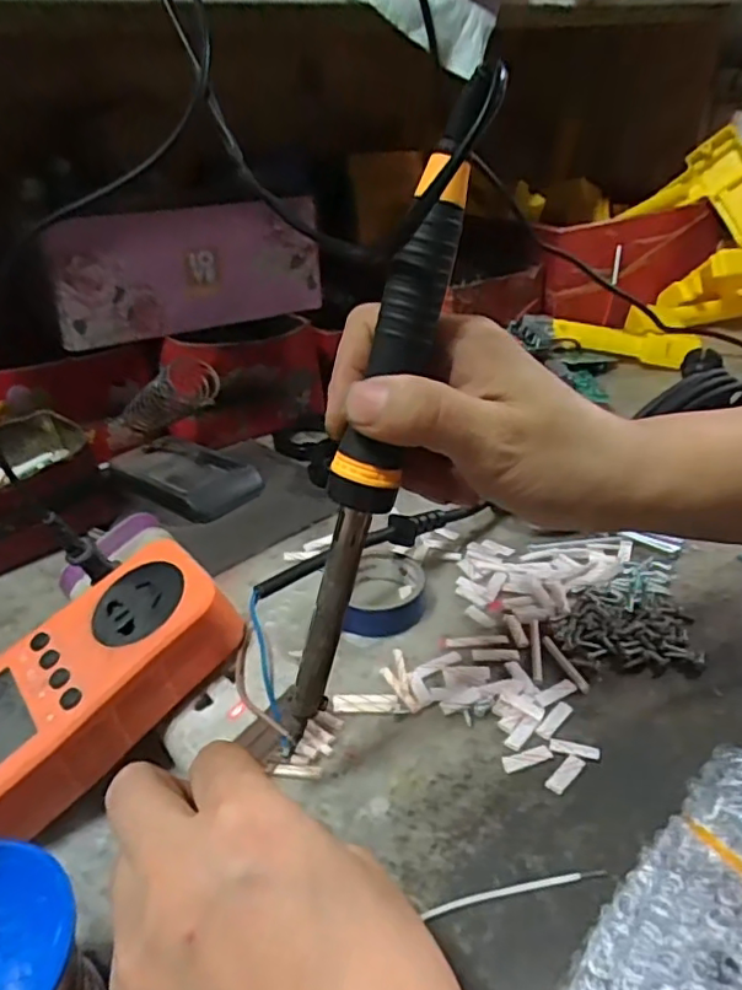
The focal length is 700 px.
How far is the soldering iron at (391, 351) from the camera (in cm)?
23.3
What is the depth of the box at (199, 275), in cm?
51.9
